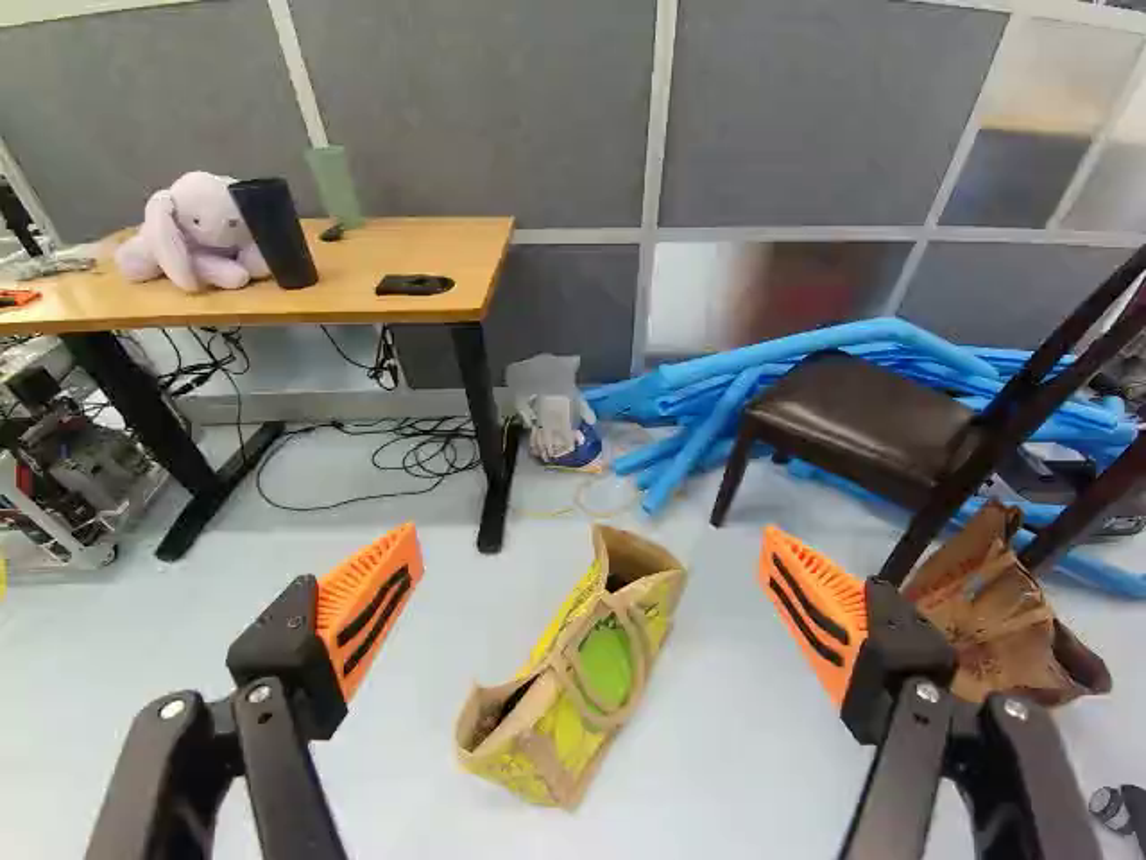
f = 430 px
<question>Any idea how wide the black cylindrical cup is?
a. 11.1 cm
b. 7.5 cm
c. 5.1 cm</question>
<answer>b</answer>
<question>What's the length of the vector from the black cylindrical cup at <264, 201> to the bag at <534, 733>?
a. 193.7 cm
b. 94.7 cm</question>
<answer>b</answer>
